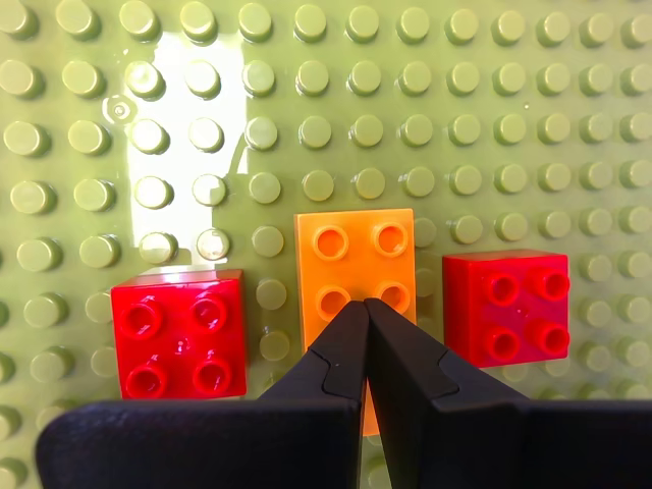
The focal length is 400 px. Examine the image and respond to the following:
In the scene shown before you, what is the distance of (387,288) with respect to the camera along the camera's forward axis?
11.1 centimetres

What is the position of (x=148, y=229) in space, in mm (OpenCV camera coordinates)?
(-55, -4, 119)

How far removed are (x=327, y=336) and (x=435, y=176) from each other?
0.234 ft

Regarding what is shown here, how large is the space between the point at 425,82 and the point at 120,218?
100 mm

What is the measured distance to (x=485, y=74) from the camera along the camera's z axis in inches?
5.01

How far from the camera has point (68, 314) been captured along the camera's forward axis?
0.119 m

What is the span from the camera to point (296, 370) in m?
0.066

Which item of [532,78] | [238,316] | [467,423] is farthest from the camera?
[532,78]

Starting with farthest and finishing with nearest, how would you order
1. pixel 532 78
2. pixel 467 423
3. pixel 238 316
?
pixel 532 78 → pixel 238 316 → pixel 467 423

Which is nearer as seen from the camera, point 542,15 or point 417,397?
point 417,397

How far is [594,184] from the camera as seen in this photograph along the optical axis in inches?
5.21

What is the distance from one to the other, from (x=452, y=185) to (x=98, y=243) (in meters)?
0.109

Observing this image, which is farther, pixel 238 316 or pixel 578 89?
pixel 578 89

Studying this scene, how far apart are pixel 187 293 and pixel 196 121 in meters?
0.050

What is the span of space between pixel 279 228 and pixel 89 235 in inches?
2.20

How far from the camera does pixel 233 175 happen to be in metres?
0.121

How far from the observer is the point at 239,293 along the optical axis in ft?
0.359

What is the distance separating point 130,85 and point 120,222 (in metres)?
0.039

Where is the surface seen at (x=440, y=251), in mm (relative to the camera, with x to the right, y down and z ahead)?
(35, 2, 131)

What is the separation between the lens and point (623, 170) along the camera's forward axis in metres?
0.135

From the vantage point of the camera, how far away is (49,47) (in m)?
0.111

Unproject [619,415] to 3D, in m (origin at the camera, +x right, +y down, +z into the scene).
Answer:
(0.025, 0.015, 0.035)

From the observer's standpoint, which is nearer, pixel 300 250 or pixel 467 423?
pixel 467 423
